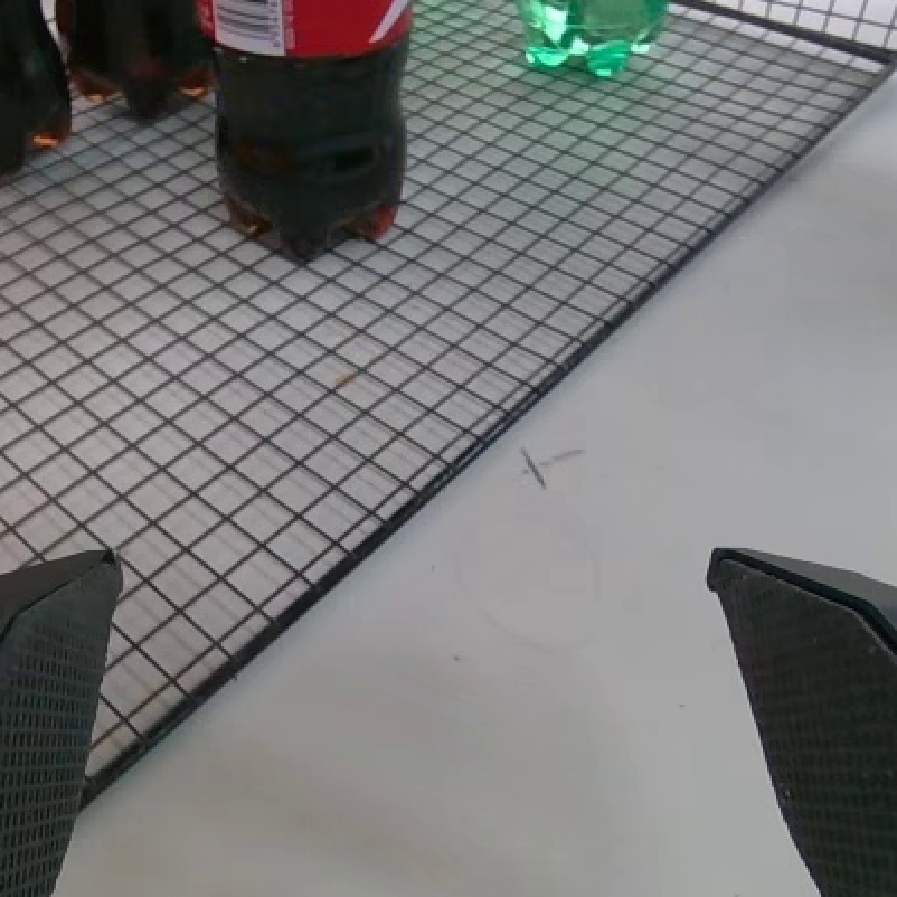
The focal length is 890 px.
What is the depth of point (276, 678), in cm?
18.9
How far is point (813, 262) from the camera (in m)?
0.276
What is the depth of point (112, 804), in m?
0.172
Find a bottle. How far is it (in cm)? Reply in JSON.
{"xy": [307, 30], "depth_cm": 22.7}
